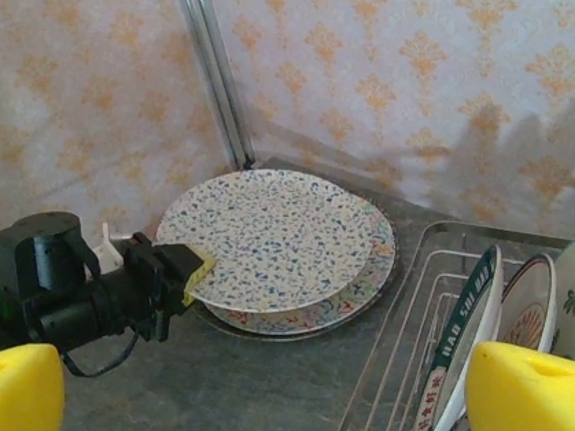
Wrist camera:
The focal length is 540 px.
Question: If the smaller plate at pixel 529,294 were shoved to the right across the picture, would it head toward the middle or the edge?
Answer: the edge

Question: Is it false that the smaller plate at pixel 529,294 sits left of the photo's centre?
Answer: yes

